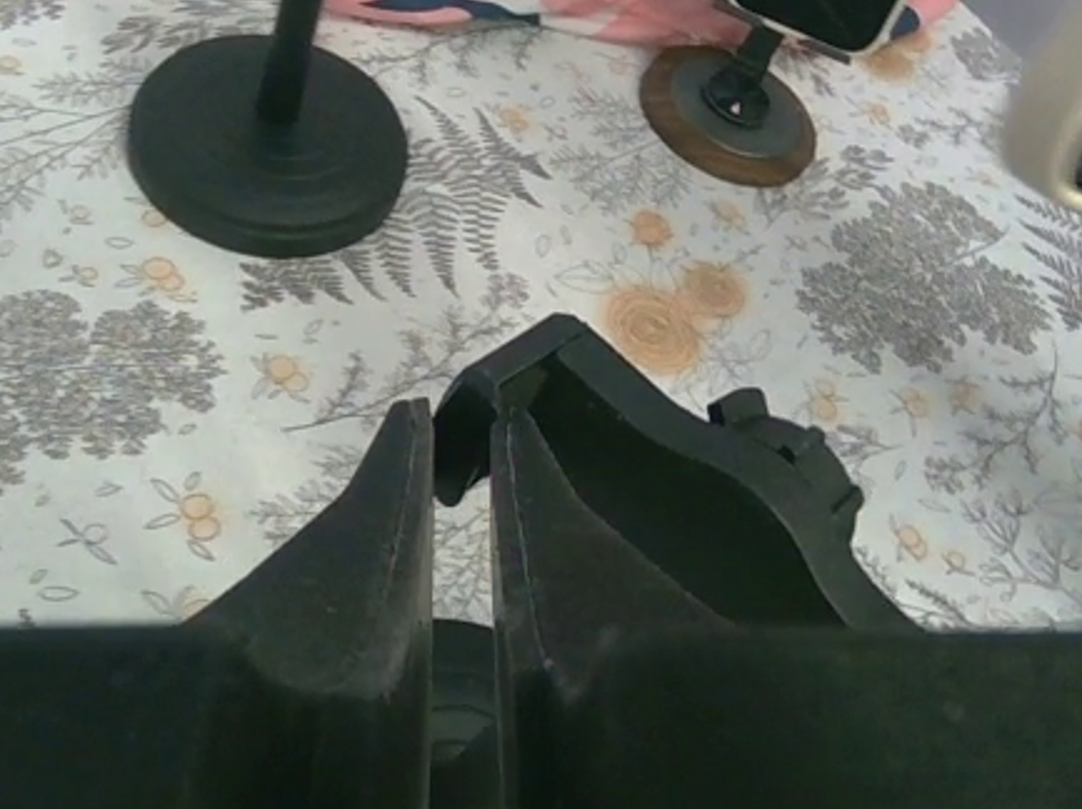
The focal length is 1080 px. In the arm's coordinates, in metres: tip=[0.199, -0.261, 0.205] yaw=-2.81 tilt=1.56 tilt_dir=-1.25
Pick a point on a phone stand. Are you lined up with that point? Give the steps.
Phone stand: at (728, 118)
Where the gripper would land if lowered straight down: (471, 433)
Gap right in the image ~ 0.179 m
Gap up in the image ~ 0.318 m
Image right, in the arm's axes = (cos(yaw), sin(yaw)) = (cos(-2.81), sin(-2.81)) = (-0.946, -0.326)
Image up, in the arm's axes = (-sin(yaw), cos(yaw)) = (0.326, -0.946)
Move = gap right * image right + gap up * image up = 0.179 * (-0.946, -0.326) + 0.318 * (0.326, -0.946) = (-0.066, -0.359) m
Goal = tip + move = (0.199, -0.261) + (-0.066, -0.359) = (0.133, -0.620) m
Length of the move = sqrt((-0.066)**2 + (-0.359)**2) = 0.365 m
Lined up (within 0.02 m)? 0.365 >= 0.02, so no
